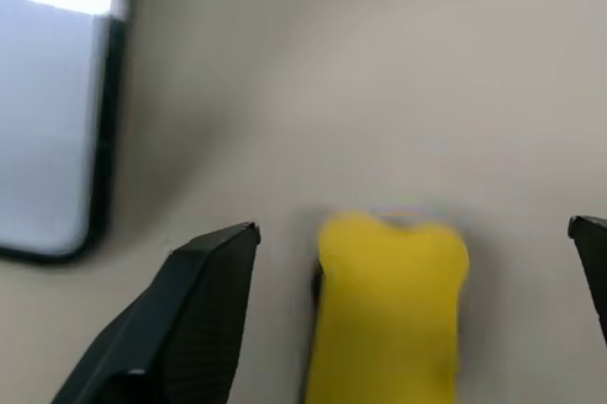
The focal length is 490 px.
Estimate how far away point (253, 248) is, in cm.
9.9
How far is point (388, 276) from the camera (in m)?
0.114
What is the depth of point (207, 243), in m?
0.082
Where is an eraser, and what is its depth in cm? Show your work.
Position in the image: (383, 345)
Edges: (309, 351), (458, 356)
Span in pixels = √((458 − 309)² + (356 − 351)²) = 149 px
Physical span ≈ 3.6 cm
Distance from the camera = focal length × physical span ÷ span in pixels = 490 × 3.6 ÷ 149 = 11.8 cm
